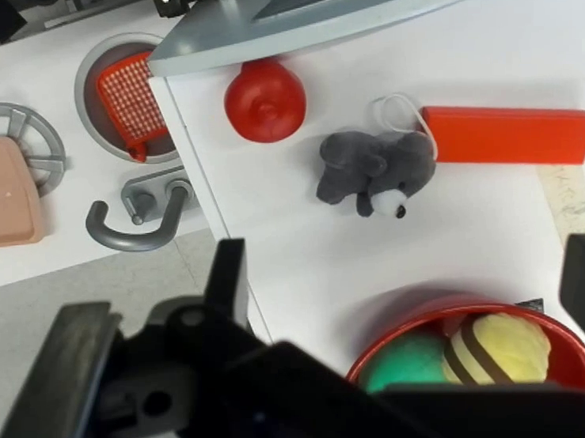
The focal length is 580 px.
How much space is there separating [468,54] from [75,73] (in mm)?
519

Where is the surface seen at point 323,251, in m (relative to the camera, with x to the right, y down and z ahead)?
(0.019, 0.020, 0.366)

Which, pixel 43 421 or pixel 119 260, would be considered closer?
pixel 43 421

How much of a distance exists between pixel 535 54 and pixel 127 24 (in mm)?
493

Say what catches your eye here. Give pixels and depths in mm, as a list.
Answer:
- grey plush toy (378,165): 296 mm
- orange-red block (509,136): 317 mm

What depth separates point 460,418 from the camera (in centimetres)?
9.0

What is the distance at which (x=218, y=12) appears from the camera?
0.385 metres

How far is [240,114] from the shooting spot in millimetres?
278

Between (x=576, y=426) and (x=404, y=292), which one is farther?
(x=404, y=292)

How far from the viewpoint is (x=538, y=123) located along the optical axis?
313mm

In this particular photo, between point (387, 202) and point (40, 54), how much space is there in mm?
535

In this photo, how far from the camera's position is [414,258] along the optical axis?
370 millimetres

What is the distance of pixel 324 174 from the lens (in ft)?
1.077

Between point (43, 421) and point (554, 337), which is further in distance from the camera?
point (554, 337)

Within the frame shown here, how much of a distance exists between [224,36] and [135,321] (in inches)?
47.18

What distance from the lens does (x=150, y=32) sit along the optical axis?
2.182 ft

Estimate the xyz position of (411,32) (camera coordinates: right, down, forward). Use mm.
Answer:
(63, -99, 303)

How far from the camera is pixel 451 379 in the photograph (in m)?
0.313
